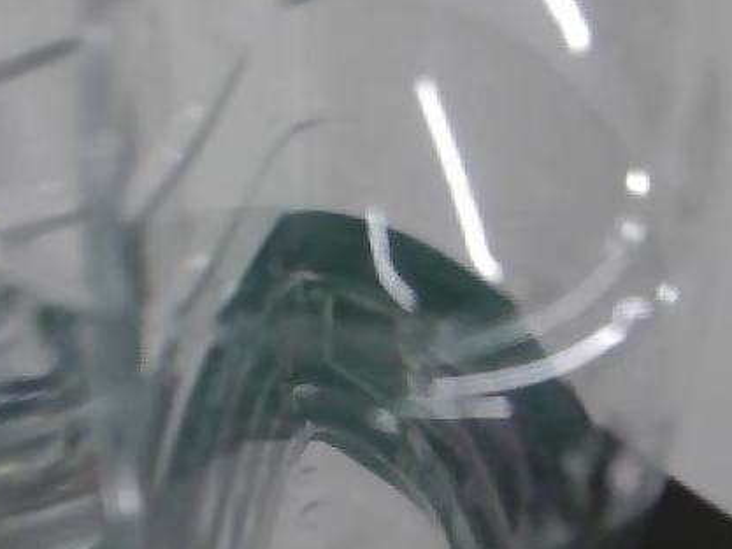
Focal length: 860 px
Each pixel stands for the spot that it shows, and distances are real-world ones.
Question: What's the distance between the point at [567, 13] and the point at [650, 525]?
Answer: ~30.9 cm

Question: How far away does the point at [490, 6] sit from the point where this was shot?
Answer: ~35.4 cm

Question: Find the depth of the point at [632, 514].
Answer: ~8.4 cm

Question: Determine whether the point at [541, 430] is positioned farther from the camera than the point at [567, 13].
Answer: No

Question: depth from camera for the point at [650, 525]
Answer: ~8.2 cm

